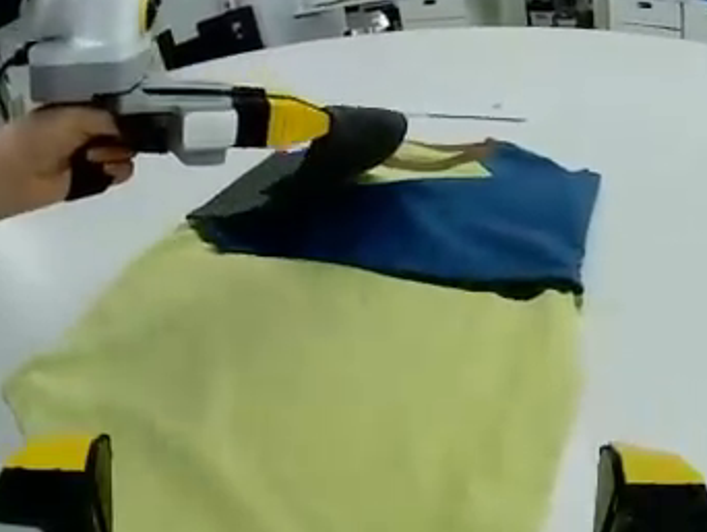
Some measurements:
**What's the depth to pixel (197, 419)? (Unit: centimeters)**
Its depth is about 22.3 centimeters.

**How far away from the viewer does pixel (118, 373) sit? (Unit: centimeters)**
Roughly 26.1 centimeters.

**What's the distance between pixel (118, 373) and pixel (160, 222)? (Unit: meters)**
Roughly 0.209 meters in a straight line.

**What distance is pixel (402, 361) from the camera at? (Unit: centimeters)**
Its depth is about 23.1 centimeters.

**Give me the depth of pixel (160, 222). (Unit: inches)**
Its depth is about 16.8 inches.

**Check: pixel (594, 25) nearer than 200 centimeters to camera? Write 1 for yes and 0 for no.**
0

